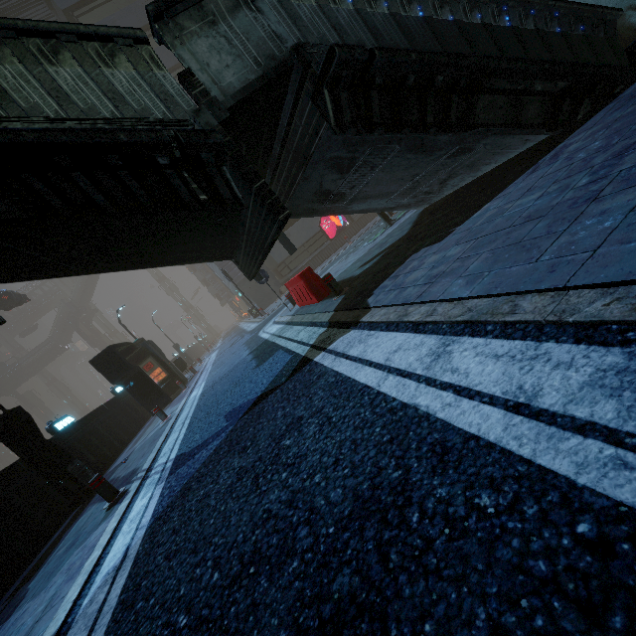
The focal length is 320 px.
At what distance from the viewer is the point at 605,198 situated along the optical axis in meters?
2.48

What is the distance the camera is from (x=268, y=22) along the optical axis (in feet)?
12.3

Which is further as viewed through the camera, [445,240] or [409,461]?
[445,240]

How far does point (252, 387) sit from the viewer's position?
19.3ft

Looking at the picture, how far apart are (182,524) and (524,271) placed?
3780 millimetres

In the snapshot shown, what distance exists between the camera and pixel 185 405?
35.7 ft

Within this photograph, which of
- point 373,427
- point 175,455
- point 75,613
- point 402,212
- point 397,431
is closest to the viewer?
point 397,431

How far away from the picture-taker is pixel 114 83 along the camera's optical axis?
330cm

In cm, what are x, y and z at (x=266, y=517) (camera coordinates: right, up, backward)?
(-36, -139, -221)

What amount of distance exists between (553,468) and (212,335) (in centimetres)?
7979

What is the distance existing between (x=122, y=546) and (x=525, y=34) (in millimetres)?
8851

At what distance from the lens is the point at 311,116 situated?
4469mm

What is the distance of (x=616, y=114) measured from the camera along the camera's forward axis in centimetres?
403

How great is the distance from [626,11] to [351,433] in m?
11.0

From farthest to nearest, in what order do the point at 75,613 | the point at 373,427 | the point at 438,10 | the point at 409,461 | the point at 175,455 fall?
the point at 175,455
the point at 438,10
the point at 75,613
the point at 373,427
the point at 409,461

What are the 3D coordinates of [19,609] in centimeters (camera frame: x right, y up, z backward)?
(-424, -414, -452)

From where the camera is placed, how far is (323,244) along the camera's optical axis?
2389cm

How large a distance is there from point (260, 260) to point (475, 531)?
5390 mm

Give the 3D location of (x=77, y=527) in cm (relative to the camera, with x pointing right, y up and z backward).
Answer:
(-493, -428, -650)

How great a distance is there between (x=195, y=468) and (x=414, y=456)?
3.55 m

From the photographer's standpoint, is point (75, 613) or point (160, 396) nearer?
point (75, 613)

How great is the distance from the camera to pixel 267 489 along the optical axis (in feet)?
8.23

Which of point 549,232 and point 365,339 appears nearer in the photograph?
point 549,232
